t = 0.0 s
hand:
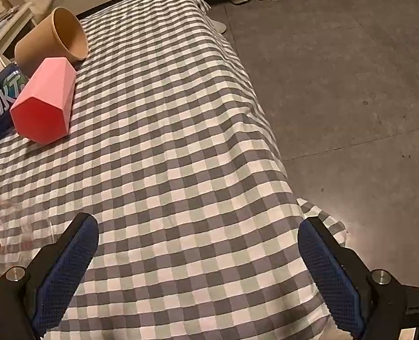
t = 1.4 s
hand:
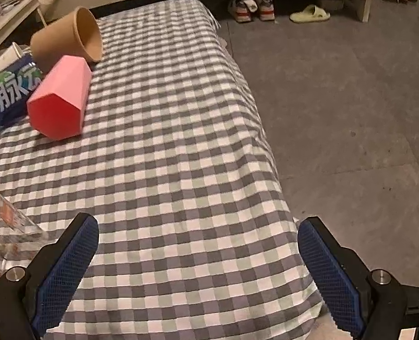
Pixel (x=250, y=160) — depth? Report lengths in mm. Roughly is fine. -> 234 mm.
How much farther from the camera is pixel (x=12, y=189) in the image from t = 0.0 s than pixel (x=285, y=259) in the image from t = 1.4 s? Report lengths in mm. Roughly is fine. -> 62 mm.
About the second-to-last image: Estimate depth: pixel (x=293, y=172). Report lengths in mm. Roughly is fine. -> 756 mm.
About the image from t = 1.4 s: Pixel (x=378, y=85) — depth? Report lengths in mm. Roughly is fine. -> 988 mm.
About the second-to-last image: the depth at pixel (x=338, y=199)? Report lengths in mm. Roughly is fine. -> 681 mm.
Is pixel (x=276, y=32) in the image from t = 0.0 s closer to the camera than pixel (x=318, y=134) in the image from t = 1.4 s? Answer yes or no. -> No.
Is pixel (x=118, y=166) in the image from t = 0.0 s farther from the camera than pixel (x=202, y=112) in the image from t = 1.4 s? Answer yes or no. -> No.
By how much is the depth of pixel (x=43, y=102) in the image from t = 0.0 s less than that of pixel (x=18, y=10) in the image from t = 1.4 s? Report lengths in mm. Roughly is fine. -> 654 mm.
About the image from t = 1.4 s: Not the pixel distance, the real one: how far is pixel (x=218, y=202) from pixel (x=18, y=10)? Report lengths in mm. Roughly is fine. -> 1310 mm.
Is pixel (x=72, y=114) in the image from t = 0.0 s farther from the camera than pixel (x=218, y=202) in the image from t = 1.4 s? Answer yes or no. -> Yes.
